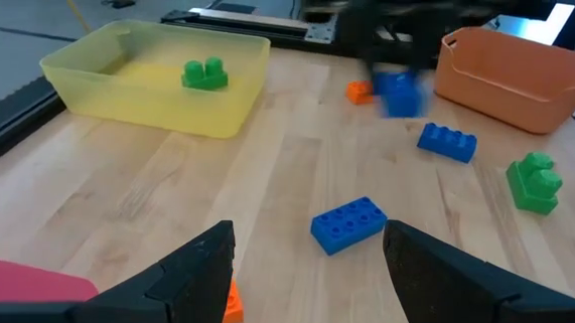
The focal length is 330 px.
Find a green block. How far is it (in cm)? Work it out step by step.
Position in the image: (207, 76)
Edge pixels: (181, 78), (225, 71)
Apparent size = √((225 − 181)² + (78 − 71)²) = 45 px
Actual size ≈ 6.5 cm
Depth = focal length × actual size ÷ apparent size = 330 × 6.5 ÷ 45 = 47.7 cm
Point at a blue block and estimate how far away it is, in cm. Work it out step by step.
Position in the image: (350, 222)
Edge pixels: (317, 239), (379, 209)
Apparent size = √((379 − 317)² + (239 − 209)²) = 69 px
Actual size ≈ 6.6 cm
Depth = focal length × actual size ÷ apparent size = 330 × 6.6 ÷ 69 = 31.6 cm
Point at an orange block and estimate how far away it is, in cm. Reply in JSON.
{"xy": [234, 313], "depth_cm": 23.2}
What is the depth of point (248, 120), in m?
0.44
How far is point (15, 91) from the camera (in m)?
2.18
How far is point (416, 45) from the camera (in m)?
0.29
